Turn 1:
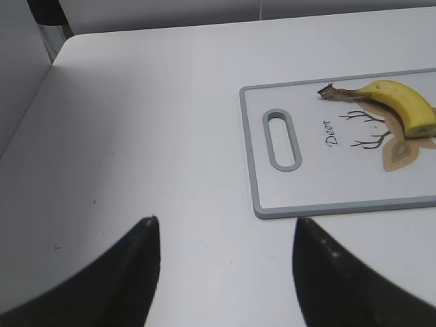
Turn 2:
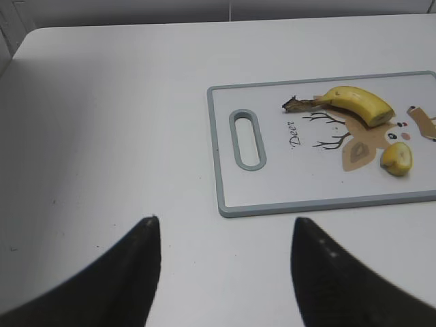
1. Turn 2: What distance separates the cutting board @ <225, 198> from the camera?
15.4 in
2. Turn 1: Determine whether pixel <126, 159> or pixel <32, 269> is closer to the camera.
Pixel <32, 269>
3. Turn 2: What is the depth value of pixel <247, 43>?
23.9 in
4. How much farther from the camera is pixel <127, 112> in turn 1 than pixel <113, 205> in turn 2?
4.8 in
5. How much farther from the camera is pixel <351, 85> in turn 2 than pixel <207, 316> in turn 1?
8.0 in
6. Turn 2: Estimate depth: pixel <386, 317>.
2.5 in
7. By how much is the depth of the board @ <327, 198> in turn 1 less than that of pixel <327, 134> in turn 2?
2.8 in
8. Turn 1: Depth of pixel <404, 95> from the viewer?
17.2 in
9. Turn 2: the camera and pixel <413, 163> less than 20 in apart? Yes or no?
Yes
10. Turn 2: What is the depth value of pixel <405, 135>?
17.8 in
